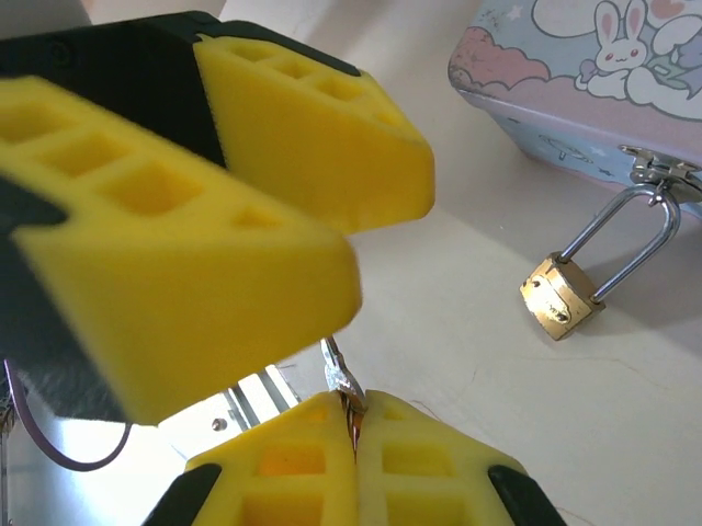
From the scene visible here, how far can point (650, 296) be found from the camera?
0.571 feet

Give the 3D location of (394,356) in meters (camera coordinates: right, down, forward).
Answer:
(0.026, 0.054, 0.251)

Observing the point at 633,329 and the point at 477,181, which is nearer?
the point at 633,329

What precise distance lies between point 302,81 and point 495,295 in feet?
0.519

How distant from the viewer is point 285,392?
305mm

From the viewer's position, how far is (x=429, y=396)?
0.755 ft

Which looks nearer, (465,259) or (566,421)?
(566,421)

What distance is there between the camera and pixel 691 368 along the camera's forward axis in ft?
0.526

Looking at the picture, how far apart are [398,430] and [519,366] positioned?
148 millimetres

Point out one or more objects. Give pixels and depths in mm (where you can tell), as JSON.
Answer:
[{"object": "key", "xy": [341, 376]}, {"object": "padlock", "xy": [562, 293], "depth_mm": 178}]

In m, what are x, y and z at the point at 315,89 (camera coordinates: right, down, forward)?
(-0.007, -0.039, 0.096)

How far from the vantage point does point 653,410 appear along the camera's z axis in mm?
165

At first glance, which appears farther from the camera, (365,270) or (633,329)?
(365,270)

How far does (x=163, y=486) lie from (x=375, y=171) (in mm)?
411

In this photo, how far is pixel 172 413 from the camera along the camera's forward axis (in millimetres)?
61

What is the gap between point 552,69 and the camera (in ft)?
0.476

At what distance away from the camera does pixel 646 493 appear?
16.1 cm

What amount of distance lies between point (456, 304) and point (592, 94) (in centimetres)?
12.4
